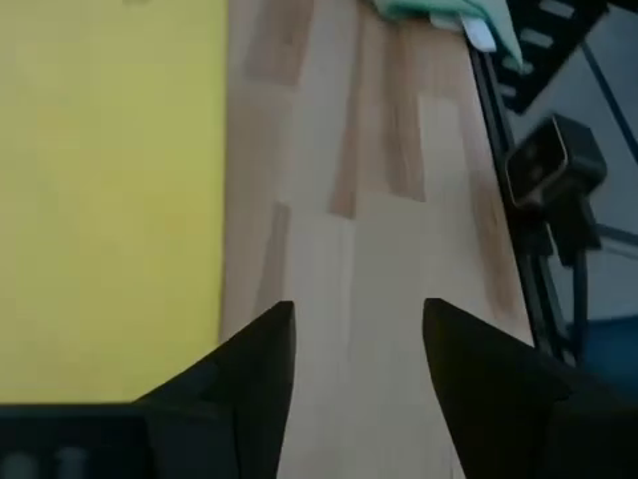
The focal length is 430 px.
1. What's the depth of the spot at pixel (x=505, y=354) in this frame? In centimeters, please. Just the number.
7.3
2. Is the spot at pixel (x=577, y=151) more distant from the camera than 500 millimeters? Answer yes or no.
No.
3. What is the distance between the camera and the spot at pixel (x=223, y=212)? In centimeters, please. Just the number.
21.7
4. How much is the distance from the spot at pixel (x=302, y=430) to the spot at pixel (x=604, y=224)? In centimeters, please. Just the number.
189.8
